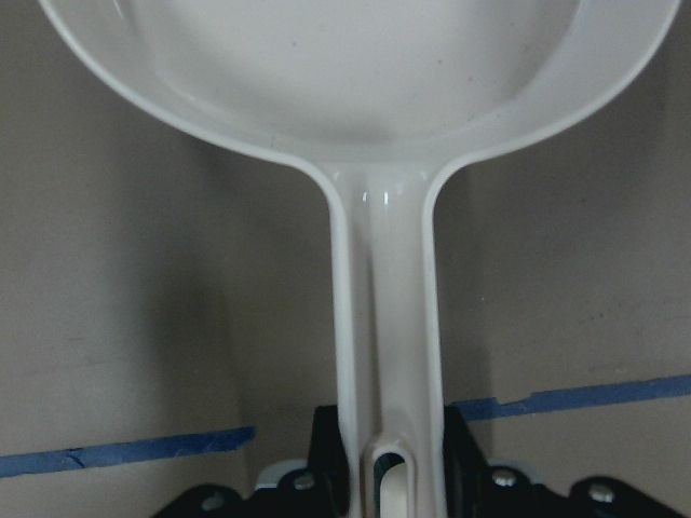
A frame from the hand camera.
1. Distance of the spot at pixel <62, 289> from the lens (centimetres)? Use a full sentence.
The spot at pixel <62, 289> lies at roughly 21.4cm from the camera.
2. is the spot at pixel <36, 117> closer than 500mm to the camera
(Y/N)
Y
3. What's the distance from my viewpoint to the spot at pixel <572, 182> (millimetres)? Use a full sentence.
From the lens, the spot at pixel <572, 182> is about 219mm away.
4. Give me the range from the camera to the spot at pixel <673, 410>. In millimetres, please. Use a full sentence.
The spot at pixel <673, 410> is at a depth of 235mm.
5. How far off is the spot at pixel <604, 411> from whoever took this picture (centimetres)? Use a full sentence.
The camera sees the spot at pixel <604, 411> at a depth of 23.3cm.
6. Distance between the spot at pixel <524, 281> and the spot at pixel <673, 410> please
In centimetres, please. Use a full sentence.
In the real scene, the spot at pixel <524, 281> and the spot at pixel <673, 410> are separated by 9.7cm, point to point.
